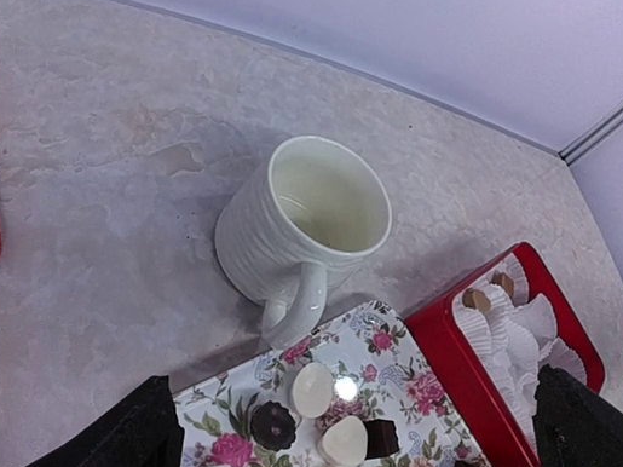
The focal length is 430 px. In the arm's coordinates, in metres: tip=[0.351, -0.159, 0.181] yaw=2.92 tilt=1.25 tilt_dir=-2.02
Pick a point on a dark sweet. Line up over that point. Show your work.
Dark sweet: at (272, 425)
Where the gripper would land: (194, 450)
Offset right in the picture ≈ 0.040 m
Offset up in the picture ≈ 0.019 m
Picture right, in the arm's axes = (cos(yaw), sin(yaw)) = (cos(2.92), sin(2.92)) = (-0.976, 0.220)
Picture up, in the arm's axes = (-sin(yaw), cos(yaw)) = (-0.220, -0.976)
Move = offset right × picture right + offset up × picture up = 0.040 × (-0.976, 0.220) + 0.019 × (-0.220, -0.976) = (-0.043, -0.010) m
Goal = tip + move = (0.351, -0.159) + (-0.043, -0.010) = (0.308, -0.169) m
Length of the move = √((-0.043)² + (-0.010)²) = 0.044 m
Lined up before moving (within 0.02 m)? 0.044 ≥ 0.02, so no
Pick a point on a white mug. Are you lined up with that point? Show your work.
White mug: at (310, 214)
Where the gripper would land: (194, 450)
Offset right in the picture ≈ 0.054 m
Offset up in the picture ≈ 0.174 m
Picture right, in the arm's axes = (cos(yaw), sin(yaw)) = (cos(2.92), sin(2.92)) = (-0.976, 0.220)
Picture up, in the arm's axes = (-sin(yaw), cos(yaw)) = (-0.220, -0.976)
Move = offset right × picture right + offset up × picture up = 0.054 × (-0.976, 0.220) + 0.174 × (-0.220, -0.976) = (-0.091, -0.158) m
Goal = tip + move = (0.351, -0.159) + (-0.091, -0.158) = (0.260, -0.317) m
Length of the move = √((-0.091)² + (-0.158)²) = 0.182 m
Lined up (within 0.02 m)? 0.182 ≥ 0.02, so no
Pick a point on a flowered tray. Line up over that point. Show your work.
Flowered tray: at (367, 346)
Where the gripper would land: (194, 450)
Offset right in the picture ≈ 0.121 m
Offset up in the picture ≈ 0.093 m
Picture right, in the arm's axes = (cos(yaw), sin(yaw)) = (cos(2.92), sin(2.92)) = (-0.976, 0.220)
Picture up, in the arm's axes = (-sin(yaw), cos(yaw)) = (-0.220, -0.976)
Move = offset right × picture right + offset up × picture up = 0.121 × (-0.976, 0.220) + 0.093 × (-0.220, -0.976) = (-0.139, -0.064) m
Goal = tip + move = (0.351, -0.159) + (-0.139, -0.064) = (0.212, -0.223) m
Length of the move = √((-0.139)² + (-0.064)²) = 0.153 m
Lined up before moving (within 0.02 m)? 0.153 ≥ 0.02, so no
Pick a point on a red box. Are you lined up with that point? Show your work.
Red box: at (461, 372)
Where the gripper would land: (194, 450)
Offset right in the picture ≈ 0.180 m
Offset up in the picture ≈ 0.067 m
Picture right, in the arm's axes = (cos(yaw), sin(yaw)) = (cos(2.92), sin(2.92)) = (-0.976, 0.220)
Picture up, in the arm's axes = (-sin(yaw), cos(yaw)) = (-0.220, -0.976)
Move = offset right × picture right + offset up × picture up = 0.180 × (-0.976, 0.220) + 0.067 × (-0.220, -0.976) = (-0.190, -0.026) m
Goal = tip + move = (0.351, -0.159) + (-0.190, -0.026) = (0.161, -0.185) m
Length of the move = √((-0.190)² + (-0.026)²) = 0.192 m
Lined up (within 0.02 m)? 0.192 ≥ 0.02, so no
